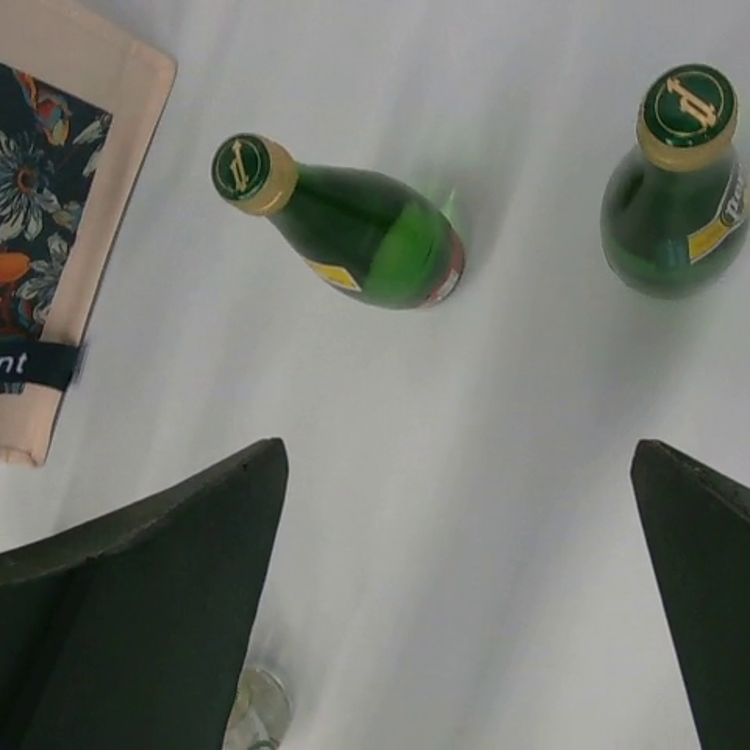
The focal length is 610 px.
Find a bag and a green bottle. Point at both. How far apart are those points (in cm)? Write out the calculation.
Bag: pixel (61, 94), depth ≈ 40.2 cm
Green bottle: pixel (360, 227), depth ≈ 27.1 cm
Offset in the image plane ≈ 25.3 cm
Depth offset = 40.2 - 27.1 = 13.1 cm
Straight-line distance = √(offset in the image plane² + depth offset²) = √(25.3² + 13.1²) = 28.5 cm
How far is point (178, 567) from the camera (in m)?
0.09
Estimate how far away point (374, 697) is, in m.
0.40
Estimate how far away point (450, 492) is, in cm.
38.5
